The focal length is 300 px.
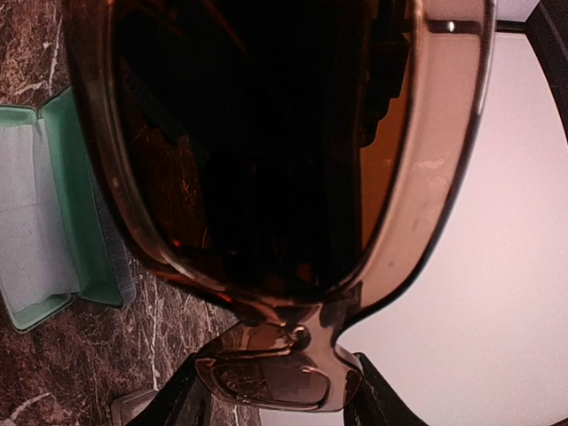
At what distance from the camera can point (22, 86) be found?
177 mm

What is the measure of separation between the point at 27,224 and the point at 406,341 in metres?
0.72

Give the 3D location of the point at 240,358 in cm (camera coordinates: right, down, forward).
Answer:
(-0.9, 3.8, 7.2)

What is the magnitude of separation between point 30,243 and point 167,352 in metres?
0.23

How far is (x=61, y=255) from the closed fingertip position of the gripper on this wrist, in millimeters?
202

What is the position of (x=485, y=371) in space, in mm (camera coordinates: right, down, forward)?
(524, 394, 565)

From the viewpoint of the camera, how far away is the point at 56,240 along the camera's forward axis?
0.655 ft

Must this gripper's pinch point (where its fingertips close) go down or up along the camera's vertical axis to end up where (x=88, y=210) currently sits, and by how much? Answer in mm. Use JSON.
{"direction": "up", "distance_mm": 54}

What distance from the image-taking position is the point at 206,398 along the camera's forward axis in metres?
0.09

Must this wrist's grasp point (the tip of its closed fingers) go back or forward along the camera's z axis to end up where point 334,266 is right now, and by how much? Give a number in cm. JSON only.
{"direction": "back", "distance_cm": 4.0}

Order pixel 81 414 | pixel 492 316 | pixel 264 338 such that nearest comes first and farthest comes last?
pixel 264 338 < pixel 81 414 < pixel 492 316

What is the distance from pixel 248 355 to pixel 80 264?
0.19 m

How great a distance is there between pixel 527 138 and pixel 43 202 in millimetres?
947

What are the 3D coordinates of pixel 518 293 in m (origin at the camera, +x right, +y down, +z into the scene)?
(0.599, 0.196, 0.566)

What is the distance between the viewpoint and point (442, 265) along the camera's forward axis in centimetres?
62.2

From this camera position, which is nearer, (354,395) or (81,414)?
(354,395)

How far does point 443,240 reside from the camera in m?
0.63

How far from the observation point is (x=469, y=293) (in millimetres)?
600

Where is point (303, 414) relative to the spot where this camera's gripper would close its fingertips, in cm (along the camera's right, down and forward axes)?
(7.1, 45.1, 55.5)

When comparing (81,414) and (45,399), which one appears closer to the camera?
(45,399)

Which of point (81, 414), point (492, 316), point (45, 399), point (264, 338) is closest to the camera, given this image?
point (264, 338)

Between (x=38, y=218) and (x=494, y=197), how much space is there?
82.8 centimetres

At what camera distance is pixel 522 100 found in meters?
0.59

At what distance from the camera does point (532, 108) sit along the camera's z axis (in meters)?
0.58

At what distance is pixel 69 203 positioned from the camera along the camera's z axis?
18.7 centimetres

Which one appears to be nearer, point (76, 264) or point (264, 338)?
point (264, 338)

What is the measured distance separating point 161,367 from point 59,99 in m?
0.32
